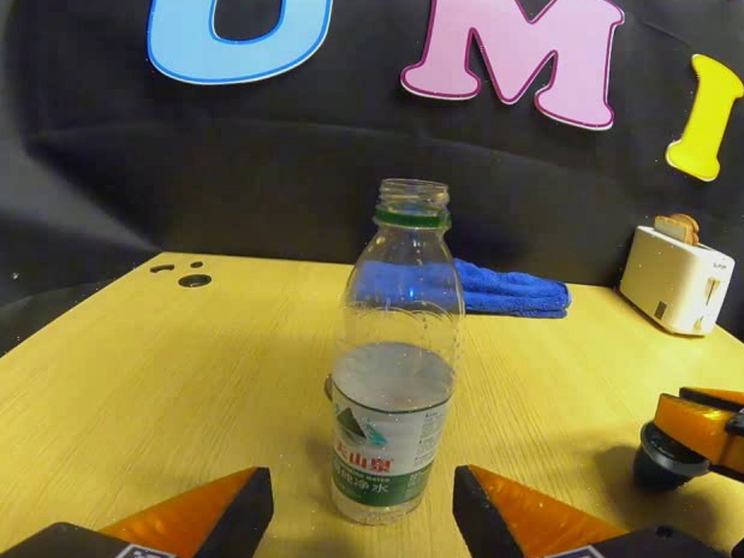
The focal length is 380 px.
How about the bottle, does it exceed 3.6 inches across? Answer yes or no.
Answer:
no
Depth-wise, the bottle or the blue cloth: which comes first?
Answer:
The bottle.
